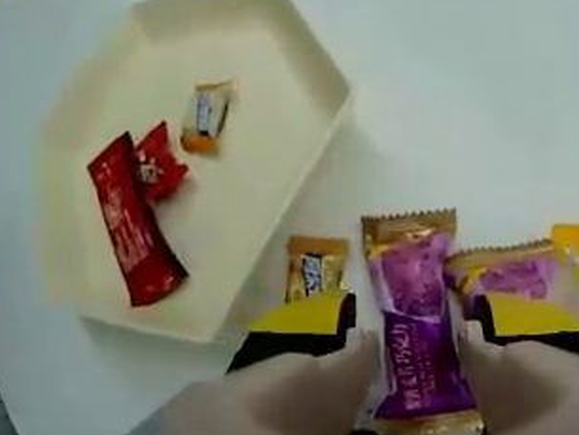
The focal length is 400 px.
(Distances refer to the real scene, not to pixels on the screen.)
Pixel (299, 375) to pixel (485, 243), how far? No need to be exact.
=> Around 10 cm.
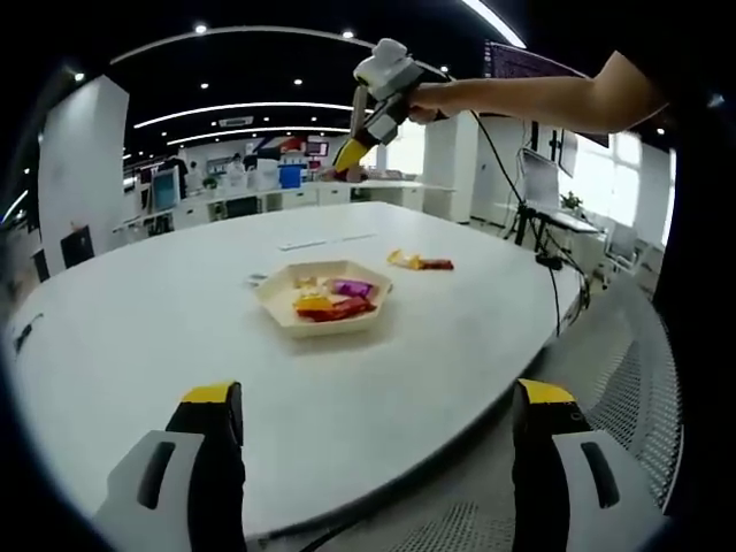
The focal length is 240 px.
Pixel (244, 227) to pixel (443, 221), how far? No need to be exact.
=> Around 83 cm.
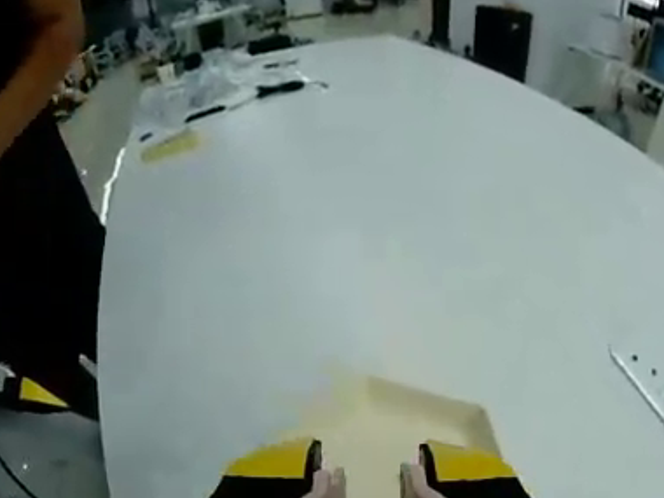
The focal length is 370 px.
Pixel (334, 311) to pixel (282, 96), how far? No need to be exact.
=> Around 75 cm.
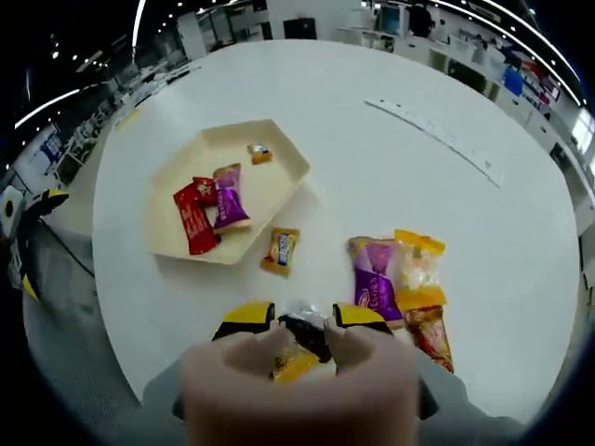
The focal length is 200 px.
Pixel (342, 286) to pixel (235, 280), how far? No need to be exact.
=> Around 10 cm.
